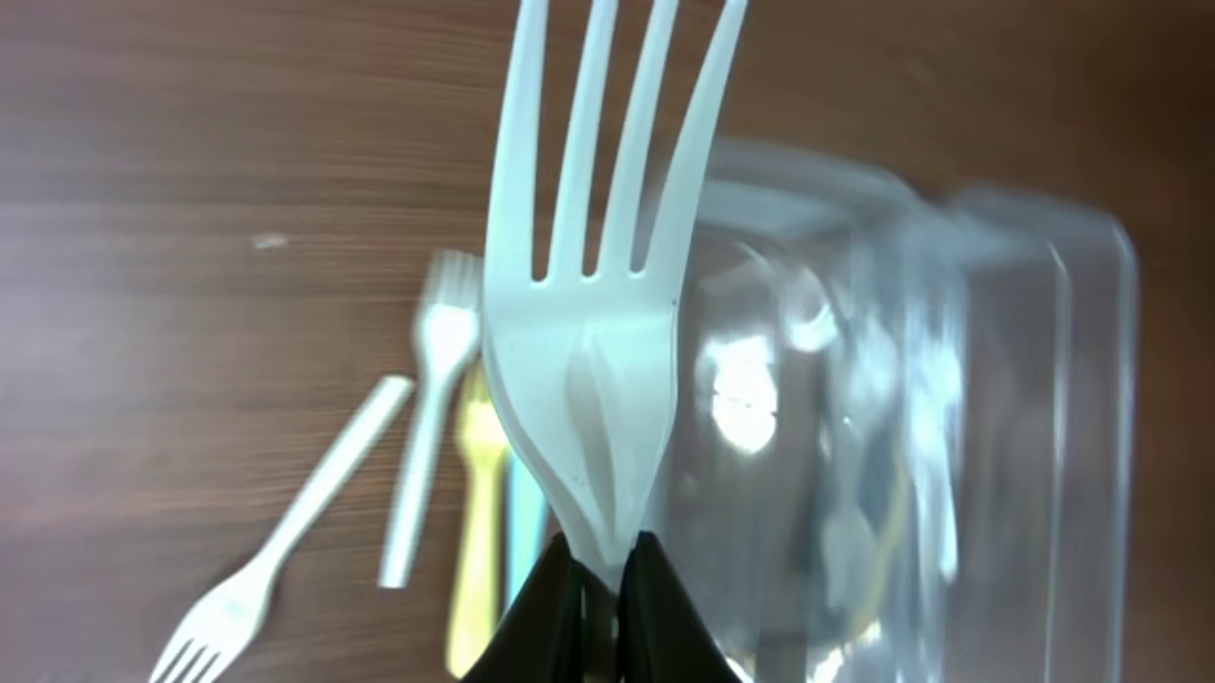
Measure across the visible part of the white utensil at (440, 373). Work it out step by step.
Physical size ≈ 15.2 cm
Endpoints: (415, 557), (458, 253)
Size in pixels = sqrt((458 - 415)^2 + (557 - 253)^2) = 307 px
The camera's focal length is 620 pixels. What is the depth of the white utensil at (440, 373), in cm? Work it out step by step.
Depth = focal length * physical size / size in pixels = 620 * 15.2 / 307 = 30.7 cm
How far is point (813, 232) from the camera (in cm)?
38.3
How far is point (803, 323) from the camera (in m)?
0.379
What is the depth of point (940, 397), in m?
0.411
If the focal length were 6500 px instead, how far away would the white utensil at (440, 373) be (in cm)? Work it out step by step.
Depth = focal length * physical size / size in pixels = 6500 * 15.2 / 307 = 321.8 cm
